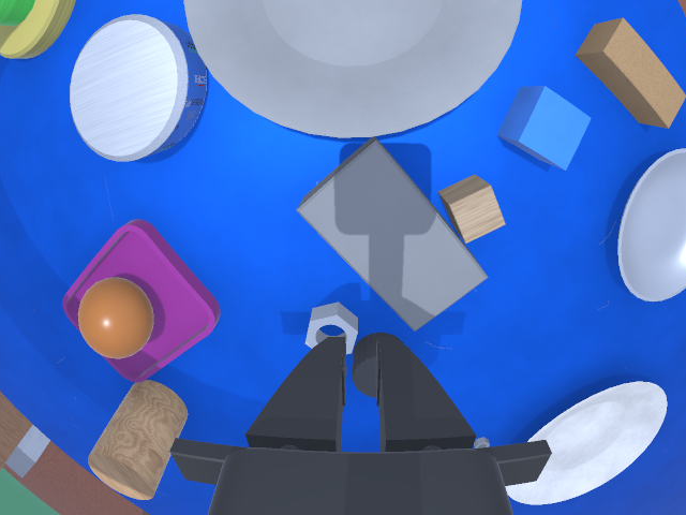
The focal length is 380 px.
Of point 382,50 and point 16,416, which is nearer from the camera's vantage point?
point 382,50

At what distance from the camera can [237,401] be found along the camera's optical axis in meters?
0.30

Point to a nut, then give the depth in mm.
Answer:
[332,317], 240 mm

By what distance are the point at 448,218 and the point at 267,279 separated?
124 mm

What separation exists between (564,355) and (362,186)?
22.3 centimetres

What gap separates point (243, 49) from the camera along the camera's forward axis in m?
0.18

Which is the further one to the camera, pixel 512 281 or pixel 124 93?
pixel 512 281

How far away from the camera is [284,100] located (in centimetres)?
18.7

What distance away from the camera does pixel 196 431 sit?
1.046 ft

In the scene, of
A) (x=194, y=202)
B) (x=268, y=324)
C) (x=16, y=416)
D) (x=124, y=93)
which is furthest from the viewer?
(x=16, y=416)

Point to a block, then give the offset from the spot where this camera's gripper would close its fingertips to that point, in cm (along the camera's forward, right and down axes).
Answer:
(391, 235), offset (6.3, 1.9, -4.8)

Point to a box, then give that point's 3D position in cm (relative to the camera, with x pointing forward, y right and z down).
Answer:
[631, 72], at (15.3, 16.2, -10.6)

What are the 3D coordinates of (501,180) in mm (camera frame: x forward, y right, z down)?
(217, 97, -48)

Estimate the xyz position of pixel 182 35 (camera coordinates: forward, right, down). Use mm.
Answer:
(172, -90, -121)

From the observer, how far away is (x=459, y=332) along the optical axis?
0.857ft

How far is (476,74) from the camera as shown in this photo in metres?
0.17

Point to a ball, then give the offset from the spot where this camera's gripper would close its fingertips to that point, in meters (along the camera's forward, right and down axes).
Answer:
(116, 318), offset (0.072, -0.151, 0.002)

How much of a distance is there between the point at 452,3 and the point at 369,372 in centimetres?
23.4

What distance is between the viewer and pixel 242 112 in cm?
20.8

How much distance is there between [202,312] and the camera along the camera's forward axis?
26.0 centimetres

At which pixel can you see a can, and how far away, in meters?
(136, 87), 0.170 meters

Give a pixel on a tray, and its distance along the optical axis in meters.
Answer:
(164, 290), 0.254 meters

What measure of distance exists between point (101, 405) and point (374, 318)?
0.984 feet
